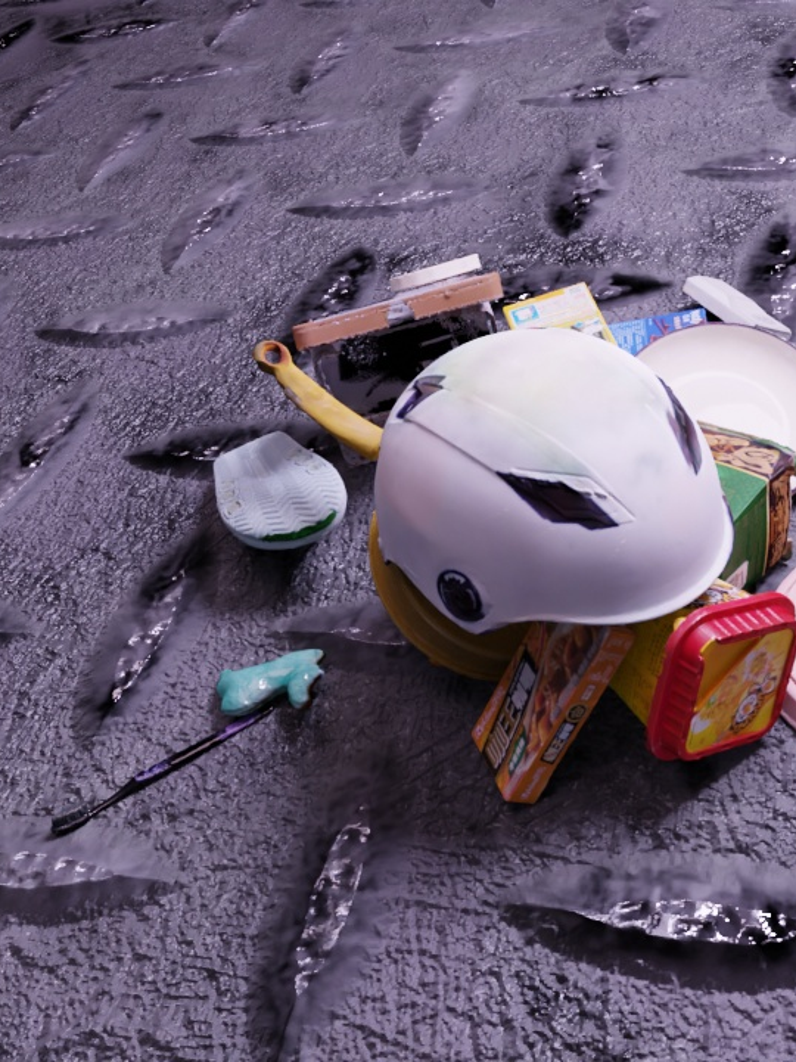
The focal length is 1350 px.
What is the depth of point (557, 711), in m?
0.93
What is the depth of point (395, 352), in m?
1.16
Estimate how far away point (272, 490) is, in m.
1.19
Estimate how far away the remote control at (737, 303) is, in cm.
131.8
